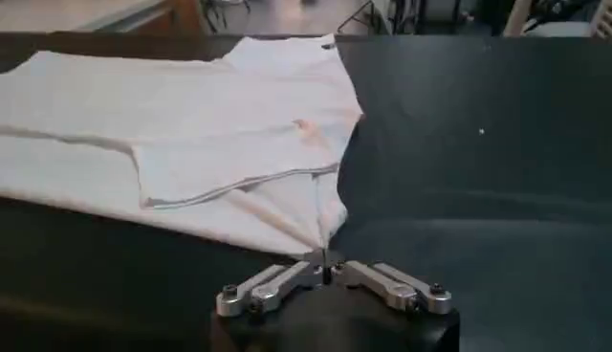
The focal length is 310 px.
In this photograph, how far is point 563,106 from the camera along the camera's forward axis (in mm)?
371

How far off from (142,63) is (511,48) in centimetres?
62.4

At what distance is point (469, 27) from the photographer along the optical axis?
3.152 meters

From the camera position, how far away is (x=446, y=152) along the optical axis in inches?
12.46

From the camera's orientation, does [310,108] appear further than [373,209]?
Yes

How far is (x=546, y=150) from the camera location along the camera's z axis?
1.015ft

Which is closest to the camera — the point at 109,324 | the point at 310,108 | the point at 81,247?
the point at 109,324

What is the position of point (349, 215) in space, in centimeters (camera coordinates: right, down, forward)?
(3.4, 2.9, 26.0)

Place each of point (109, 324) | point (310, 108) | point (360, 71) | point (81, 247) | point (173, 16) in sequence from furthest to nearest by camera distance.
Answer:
point (173, 16) → point (360, 71) → point (310, 108) → point (81, 247) → point (109, 324)

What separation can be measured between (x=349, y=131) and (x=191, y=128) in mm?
185

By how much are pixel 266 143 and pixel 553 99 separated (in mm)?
361

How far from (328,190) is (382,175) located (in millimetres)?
59

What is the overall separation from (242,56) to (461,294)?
1.610ft

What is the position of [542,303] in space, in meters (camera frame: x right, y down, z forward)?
(0.148, 0.078, 0.194)

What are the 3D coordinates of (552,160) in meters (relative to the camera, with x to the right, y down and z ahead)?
(0.237, -0.019, 0.299)

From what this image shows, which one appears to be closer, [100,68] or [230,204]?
[230,204]

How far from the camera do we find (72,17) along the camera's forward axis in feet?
2.805

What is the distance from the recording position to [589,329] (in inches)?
7.13

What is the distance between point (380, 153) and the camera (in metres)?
0.321

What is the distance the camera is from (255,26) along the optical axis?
349.7 cm

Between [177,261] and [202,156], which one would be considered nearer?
[177,261]

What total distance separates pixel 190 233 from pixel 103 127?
0.739 ft

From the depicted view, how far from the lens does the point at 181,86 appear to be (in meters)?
0.455
